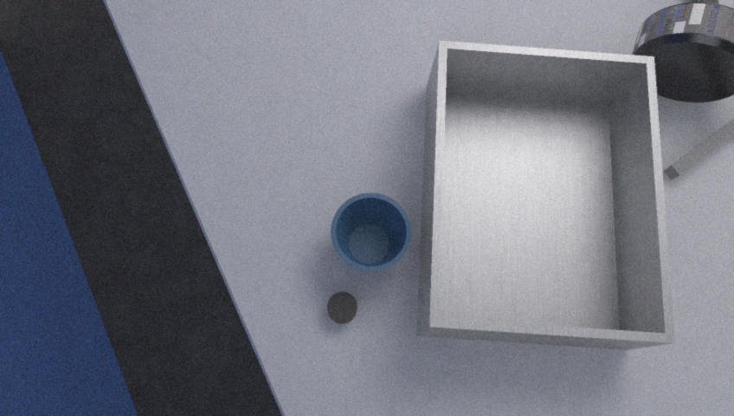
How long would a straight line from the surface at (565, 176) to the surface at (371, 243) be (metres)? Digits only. 0.16
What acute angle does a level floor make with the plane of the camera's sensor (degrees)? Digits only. 16
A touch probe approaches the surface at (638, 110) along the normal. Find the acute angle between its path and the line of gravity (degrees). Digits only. 90
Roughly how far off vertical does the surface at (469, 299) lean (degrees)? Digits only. 90
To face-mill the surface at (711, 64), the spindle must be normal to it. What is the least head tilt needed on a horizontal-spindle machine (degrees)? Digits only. 0
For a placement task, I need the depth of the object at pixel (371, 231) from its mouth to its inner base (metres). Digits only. 0.04
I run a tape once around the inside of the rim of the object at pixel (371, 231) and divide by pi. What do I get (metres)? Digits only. 0.05
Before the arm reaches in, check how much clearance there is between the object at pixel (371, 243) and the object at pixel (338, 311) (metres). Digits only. 0.02
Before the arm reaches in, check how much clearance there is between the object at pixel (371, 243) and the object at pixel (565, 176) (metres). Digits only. 0.01
